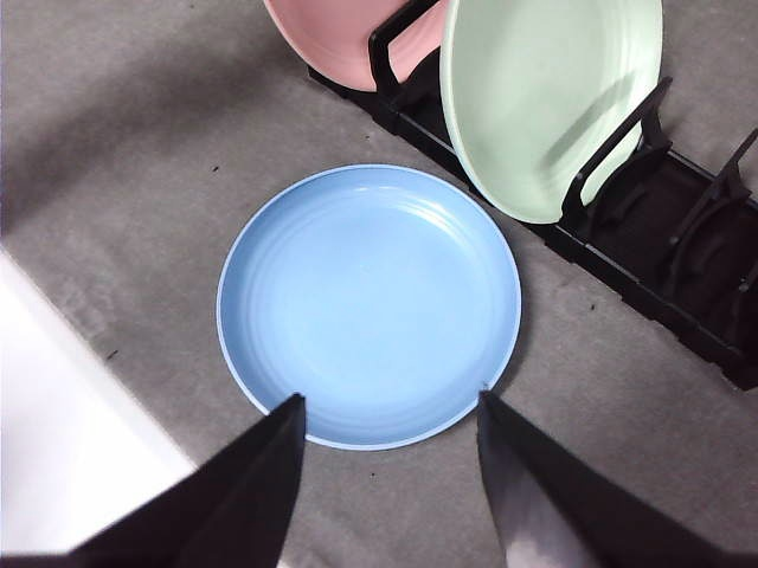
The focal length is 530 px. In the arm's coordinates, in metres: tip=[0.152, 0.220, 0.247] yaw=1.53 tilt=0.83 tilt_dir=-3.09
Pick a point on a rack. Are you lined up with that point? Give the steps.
Rack: pixel (699, 272)
Where the gripper would land if it went straight down: (423, 492)
Gap right in the image: about 0.187 m
Gap up in the image: about 0.139 m
Image right, in the arm's axes = (cos(yaw), sin(yaw)) = (cos(1.53), sin(1.53)) = (0.041, 0.999)
Image up, in the arm's axes = (-sin(yaw), cos(yaw)) = (-0.999, 0.041)
Move = gap right * image right + gap up * image up = 0.187 * (0.041, 0.999) + 0.139 * (-0.999, 0.041) = (-0.131, 0.193) m
Target = tip + move = (0.152, 0.220) + (-0.131, 0.193) = (0.021, 0.413) m
Distance to move = sqrt((-0.131)^2 + 0.193^2) = 0.233 m
Lined up (within 0.02 m)? 0.233 >= 0.02, so no
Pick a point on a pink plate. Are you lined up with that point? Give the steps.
Pink plate: pixel (338, 36)
Where the gripper would land if it went straight down: (423, 492)
Gap right in the image: about -0.057 m
Gap up in the image: about 0.316 m
Image right, in the arm's axes = (cos(yaw), sin(yaw)) = (cos(1.53), sin(1.53)) = (0.041, 0.999)
Image up, in the arm's axes = (-sin(yaw), cos(yaw)) = (-0.999, 0.041)
Move = gap right * image right + gap up * image up = -0.057 * (0.041, 0.999) + 0.316 * (-0.999, 0.041) = (-0.318, -0.044) m
Target = tip + move = (0.152, 0.220) + (-0.318, -0.044) = (-0.166, 0.176) m
Distance to move = sqrt((-0.318)^2 + (-0.044)^2) = 0.321 m
Lined up (within 0.02 m)? 0.321 >= 0.02, so no
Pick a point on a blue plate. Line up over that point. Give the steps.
Blue plate: pixel (368, 308)
Where the gripper would land if it went straight down: (423, 492)
Gap right in the image: about -0.036 m
Gap up in the image: about 0.118 m
Image right, in the arm's axes = (cos(yaw), sin(yaw)) = (cos(1.53), sin(1.53)) = (0.041, 0.999)
Image up, in the arm's axes = (-sin(yaw), cos(yaw)) = (-0.999, 0.041)
Move = gap right * image right + gap up * image up = -0.036 * (0.041, 0.999) + 0.118 * (-0.999, 0.041) = (-0.119, -0.031) m
Target = tip + move = (0.152, 0.220) + (-0.119, -0.031) = (0.033, 0.189) m
Distance to move = sqrt((-0.119)^2 + (-0.031)^2) = 0.123 m
Lined up to begin with (within 0.02 m)? 0.123 >= 0.02, so no
